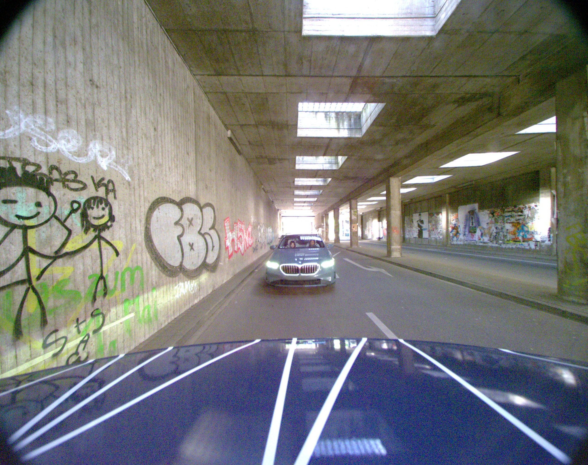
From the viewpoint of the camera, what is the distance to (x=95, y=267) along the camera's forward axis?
2228mm

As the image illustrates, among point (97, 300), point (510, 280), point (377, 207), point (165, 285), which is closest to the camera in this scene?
point (97, 300)

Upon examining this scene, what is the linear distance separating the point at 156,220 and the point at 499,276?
9.89 meters

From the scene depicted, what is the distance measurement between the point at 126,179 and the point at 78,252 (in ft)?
3.52

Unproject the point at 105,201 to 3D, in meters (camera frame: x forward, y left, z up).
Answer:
(2.39, 2.19, 0.39)

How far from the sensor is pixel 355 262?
36.0ft

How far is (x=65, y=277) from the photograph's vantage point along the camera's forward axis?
6.36ft

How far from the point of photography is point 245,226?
933 centimetres

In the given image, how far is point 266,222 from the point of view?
1648cm

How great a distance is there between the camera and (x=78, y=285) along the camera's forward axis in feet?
6.74

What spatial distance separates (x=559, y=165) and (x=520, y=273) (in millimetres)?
5483

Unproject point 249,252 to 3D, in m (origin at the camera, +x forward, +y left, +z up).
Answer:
(10.04, 2.22, -0.87)

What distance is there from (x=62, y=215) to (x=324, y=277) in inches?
174

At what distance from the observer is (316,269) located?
5032 millimetres

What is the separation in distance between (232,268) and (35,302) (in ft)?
18.0

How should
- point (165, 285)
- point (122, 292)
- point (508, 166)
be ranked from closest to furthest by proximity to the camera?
point (122, 292) → point (165, 285) → point (508, 166)

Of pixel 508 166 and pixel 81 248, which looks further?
pixel 508 166

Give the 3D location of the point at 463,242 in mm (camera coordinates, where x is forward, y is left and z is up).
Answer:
(16265, -13258, -603)

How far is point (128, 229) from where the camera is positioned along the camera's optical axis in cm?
268

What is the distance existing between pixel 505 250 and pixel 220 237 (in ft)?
55.9

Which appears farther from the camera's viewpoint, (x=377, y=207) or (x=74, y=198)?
(x=377, y=207)

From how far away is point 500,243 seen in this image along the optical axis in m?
13.4

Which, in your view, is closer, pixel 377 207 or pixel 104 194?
pixel 104 194
